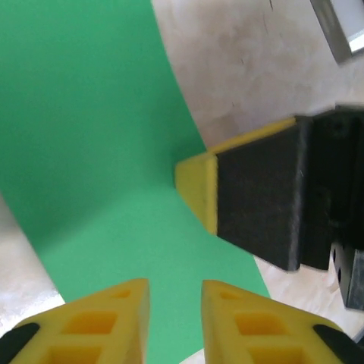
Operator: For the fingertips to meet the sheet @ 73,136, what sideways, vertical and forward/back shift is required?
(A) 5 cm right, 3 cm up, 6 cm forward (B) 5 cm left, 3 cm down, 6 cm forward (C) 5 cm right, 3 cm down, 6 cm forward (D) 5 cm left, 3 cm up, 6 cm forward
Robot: (D) 5 cm left, 3 cm up, 6 cm forward
